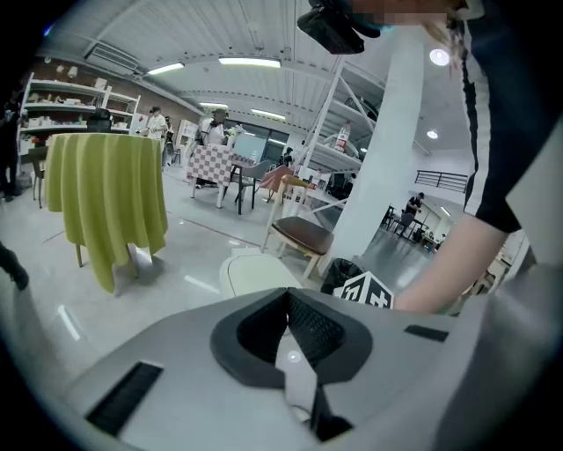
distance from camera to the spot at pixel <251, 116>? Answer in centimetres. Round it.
~414 cm
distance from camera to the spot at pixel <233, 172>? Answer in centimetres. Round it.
~161 cm
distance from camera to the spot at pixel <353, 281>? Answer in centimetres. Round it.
~20 cm
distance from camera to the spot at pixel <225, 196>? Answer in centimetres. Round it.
~228 cm
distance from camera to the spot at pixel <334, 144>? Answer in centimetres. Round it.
~112 cm
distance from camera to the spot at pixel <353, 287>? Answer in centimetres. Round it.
~18 cm
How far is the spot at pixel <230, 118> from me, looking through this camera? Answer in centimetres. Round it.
~433 cm
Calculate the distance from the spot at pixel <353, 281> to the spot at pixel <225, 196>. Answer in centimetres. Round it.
~246 cm
